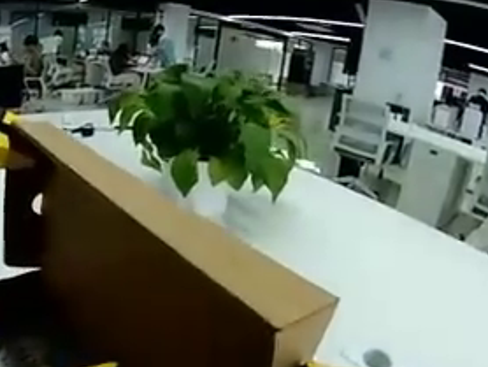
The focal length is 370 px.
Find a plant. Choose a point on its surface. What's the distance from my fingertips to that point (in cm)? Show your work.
Where the fingertips would meet: pixel (239, 357), depth ≈ 12.8 cm
Plant: pixel (229, 123), depth ≈ 61.0 cm
Forward = object depth − fingertip depth = 61.0 − 12.8 = 48.2 cm
Right of the fingertips ≈ 2.2 cm
Down from the fingertips ≈ -19.4 cm
Distance = √(forward² + right² + down²) = √(48.2² + 2.2² + (-19.4)²) = 52.0 cm
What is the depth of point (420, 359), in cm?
41.2
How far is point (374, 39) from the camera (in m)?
4.927
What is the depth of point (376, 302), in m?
0.533
